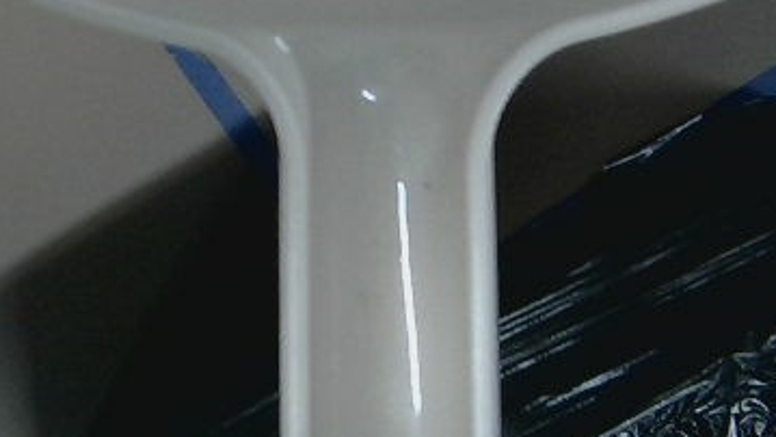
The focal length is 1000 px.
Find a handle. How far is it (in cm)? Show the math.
Position in the image: (385, 124)
Edge pixels: (284, 356), (496, 353)
Apparent size = √((496 − 284)² + (356 − 353)²) = 212 px
True size ≈ 2.9 cm
Depth = focal length × true size / apparent size = 1000 × 2.9 / 212 = 13.7 cm
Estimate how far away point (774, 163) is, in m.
0.28
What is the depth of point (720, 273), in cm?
24.9
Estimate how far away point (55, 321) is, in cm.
34.4
